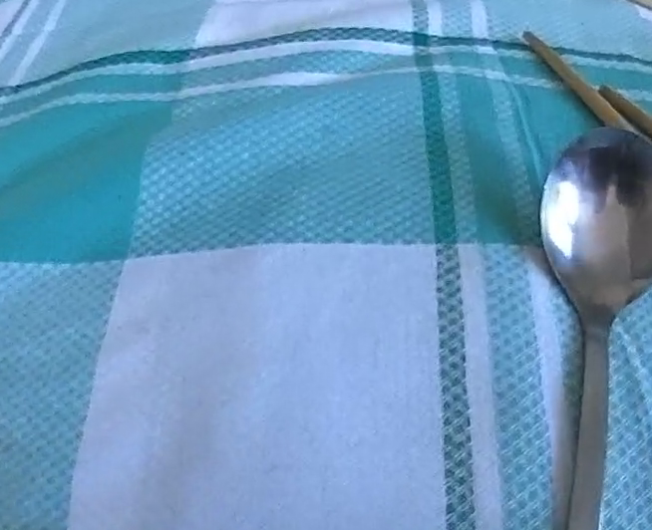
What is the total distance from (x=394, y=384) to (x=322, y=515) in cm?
3.2

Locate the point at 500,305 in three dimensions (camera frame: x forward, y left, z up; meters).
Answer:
(0.137, -0.040, -0.009)

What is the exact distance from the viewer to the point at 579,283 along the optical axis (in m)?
0.131

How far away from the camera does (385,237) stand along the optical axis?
151 millimetres

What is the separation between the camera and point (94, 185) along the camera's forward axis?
6.70 inches

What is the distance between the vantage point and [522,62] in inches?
7.82

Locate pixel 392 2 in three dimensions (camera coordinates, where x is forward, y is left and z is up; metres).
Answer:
(0.225, -0.024, 0.104)

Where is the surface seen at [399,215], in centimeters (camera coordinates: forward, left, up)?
(15.6, -1.8, 1.3)

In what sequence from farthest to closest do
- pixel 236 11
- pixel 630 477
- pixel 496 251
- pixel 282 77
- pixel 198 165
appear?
pixel 236 11 → pixel 282 77 → pixel 198 165 → pixel 496 251 → pixel 630 477

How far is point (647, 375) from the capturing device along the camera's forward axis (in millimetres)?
124

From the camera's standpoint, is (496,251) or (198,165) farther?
(198,165)

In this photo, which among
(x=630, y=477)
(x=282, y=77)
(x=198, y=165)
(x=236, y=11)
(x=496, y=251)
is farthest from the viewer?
(x=236, y=11)

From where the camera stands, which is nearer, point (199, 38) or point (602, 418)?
point (602, 418)

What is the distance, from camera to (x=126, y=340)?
5.39 inches

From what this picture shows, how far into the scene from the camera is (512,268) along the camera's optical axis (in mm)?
143

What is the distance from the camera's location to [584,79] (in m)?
0.193

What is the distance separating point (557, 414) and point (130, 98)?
0.532ft

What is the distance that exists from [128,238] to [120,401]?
0.047 meters

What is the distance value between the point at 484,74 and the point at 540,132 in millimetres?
32

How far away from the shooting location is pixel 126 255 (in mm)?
153

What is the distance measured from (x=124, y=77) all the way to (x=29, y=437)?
5.21 inches

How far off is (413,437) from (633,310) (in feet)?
0.211

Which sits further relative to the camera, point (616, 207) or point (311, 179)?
point (311, 179)
